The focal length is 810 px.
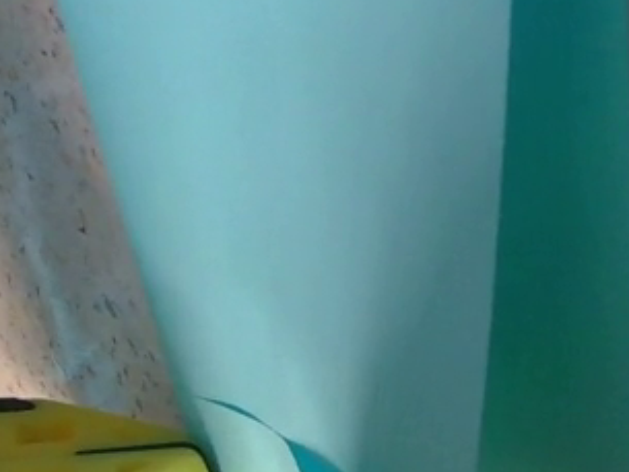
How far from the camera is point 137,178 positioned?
0.134 meters

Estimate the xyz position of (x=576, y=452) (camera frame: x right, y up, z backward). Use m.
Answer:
(0.027, -0.022, -0.081)

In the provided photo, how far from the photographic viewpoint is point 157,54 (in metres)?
0.116

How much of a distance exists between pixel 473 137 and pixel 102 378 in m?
0.124

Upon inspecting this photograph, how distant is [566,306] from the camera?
0.076 m

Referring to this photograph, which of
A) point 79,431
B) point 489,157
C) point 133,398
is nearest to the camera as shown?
point 489,157

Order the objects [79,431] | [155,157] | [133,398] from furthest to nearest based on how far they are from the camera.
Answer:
[133,398] > [79,431] > [155,157]

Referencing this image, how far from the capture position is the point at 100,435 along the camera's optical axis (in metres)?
0.145

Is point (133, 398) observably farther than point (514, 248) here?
Yes

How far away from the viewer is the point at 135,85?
0.124m

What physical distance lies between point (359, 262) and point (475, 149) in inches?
0.92

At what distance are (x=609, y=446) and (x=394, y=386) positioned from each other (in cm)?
2.6

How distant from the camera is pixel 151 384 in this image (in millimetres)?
158

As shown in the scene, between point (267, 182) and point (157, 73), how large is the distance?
0.026 meters

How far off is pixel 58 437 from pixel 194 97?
7.3cm

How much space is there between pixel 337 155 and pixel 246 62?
0.060 feet

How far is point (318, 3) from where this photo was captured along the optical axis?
88mm

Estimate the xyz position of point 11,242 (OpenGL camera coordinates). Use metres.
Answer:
(-0.072, -0.002, -0.192)

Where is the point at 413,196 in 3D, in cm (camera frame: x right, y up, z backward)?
(1.0, 0.4, -8.5)

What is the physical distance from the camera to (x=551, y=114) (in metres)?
0.071

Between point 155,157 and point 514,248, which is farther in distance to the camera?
point 155,157

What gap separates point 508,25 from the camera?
2.81 inches
